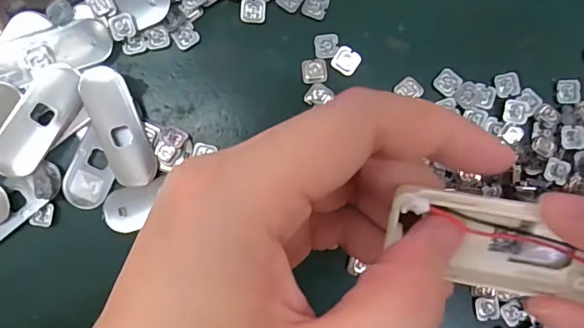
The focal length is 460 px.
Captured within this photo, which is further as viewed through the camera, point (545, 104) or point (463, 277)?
point (545, 104)

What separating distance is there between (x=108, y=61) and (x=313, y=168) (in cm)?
13.4

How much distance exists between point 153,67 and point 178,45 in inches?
0.57

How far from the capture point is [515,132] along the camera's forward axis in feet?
0.649

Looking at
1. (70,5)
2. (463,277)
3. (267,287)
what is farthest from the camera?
(70,5)

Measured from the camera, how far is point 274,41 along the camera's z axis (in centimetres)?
19.9

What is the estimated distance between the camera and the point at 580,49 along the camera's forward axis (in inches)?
7.94

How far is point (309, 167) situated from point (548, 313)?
7.4 centimetres

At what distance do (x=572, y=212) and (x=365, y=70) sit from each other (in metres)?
0.111

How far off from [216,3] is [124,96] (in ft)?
0.182

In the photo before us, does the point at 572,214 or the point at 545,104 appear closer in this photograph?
the point at 572,214

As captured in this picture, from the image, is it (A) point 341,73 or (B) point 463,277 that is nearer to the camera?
(B) point 463,277

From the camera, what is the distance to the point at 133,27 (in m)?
0.193

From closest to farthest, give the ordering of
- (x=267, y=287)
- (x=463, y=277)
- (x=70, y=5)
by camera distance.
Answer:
(x=267, y=287) → (x=463, y=277) → (x=70, y=5)

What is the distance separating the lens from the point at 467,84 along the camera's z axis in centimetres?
19.8

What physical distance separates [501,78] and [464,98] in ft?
0.061

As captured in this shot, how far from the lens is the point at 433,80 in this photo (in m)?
0.200

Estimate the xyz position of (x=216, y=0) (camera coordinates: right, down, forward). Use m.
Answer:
(-0.032, -0.070, 0.198)

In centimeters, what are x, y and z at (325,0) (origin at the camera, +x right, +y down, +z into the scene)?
(1.4, -7.0, 19.8)

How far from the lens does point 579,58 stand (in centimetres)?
20.1

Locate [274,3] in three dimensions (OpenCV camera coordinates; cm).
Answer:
(-0.7, -6.9, 19.8)

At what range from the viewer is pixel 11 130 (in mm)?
187

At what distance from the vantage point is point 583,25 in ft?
0.667
